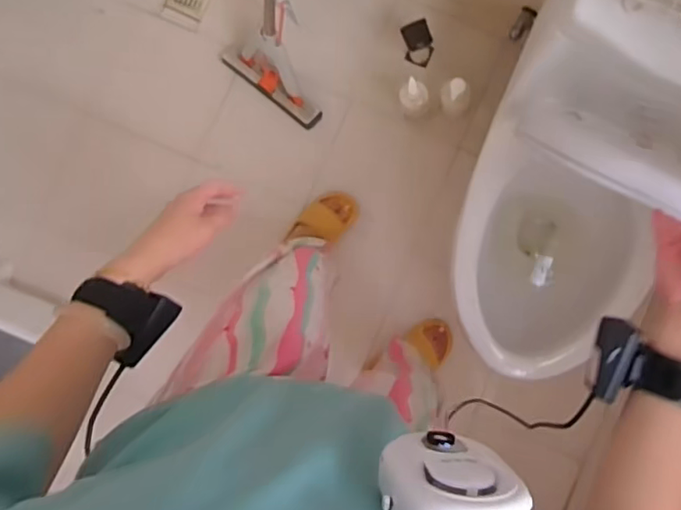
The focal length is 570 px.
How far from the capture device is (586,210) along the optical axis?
112.9cm

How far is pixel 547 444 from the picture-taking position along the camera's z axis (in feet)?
3.281

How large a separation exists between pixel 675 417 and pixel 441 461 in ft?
0.741

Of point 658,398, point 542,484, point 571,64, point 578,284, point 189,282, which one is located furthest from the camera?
point 189,282

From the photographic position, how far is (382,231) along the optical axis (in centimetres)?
142.0

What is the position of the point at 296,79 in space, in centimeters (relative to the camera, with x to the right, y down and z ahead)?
(-9.7, -40.6, 130.3)

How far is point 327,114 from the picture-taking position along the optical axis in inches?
53.85

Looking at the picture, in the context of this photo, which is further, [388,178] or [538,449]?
[388,178]

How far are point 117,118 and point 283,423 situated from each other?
123.9cm

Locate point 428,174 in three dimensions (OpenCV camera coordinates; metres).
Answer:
(0.221, -0.202, 1.382)

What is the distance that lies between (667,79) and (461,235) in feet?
1.397

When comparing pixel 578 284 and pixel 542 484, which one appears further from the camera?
pixel 578 284

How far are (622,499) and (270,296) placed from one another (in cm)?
46.0

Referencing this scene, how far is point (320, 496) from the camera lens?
0.331 meters

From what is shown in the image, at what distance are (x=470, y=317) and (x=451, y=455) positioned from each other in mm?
644

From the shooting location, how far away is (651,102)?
0.841m

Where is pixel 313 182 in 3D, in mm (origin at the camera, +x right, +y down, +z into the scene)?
(-59, -180, 1405)

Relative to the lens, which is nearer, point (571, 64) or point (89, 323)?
point (89, 323)

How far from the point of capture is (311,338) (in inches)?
30.39

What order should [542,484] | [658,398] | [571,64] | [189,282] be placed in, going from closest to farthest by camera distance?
[658,398] < [571,64] < [542,484] < [189,282]

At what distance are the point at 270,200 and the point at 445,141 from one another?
1.463 ft

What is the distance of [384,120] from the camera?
4.512 ft

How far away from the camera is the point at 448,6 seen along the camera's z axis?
1239mm
